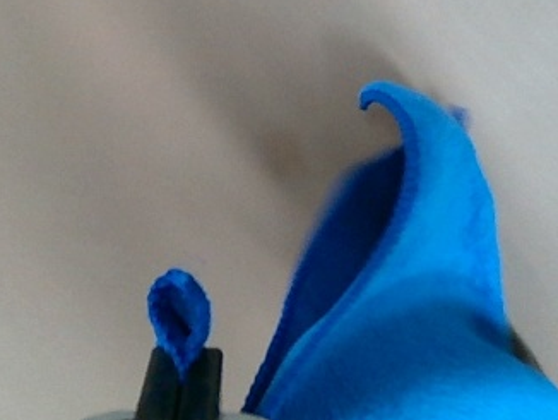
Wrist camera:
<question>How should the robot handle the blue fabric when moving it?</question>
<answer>The robot should maintain a firm pinch on the fabric and move it slowly so that it does not slip or snag.</answer>
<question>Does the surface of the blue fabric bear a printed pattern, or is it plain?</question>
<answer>The visible surface of the fabric is plain blue, with no printed pattern.</answer>
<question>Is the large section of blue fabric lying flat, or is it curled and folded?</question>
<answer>Curled and folded</answer>
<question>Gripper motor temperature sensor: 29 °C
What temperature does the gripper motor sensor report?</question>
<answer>29 °C</answer>
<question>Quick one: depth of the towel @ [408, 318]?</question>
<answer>230 mm</answer>
